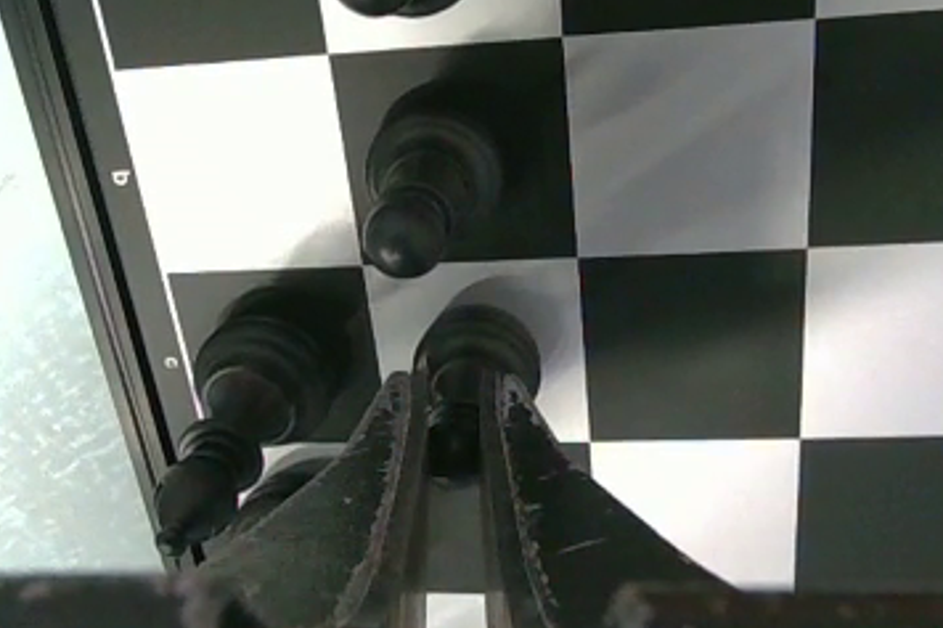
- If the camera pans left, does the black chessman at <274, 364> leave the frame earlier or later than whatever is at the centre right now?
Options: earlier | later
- later
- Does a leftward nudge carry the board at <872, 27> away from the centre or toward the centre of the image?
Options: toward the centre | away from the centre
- toward the centre
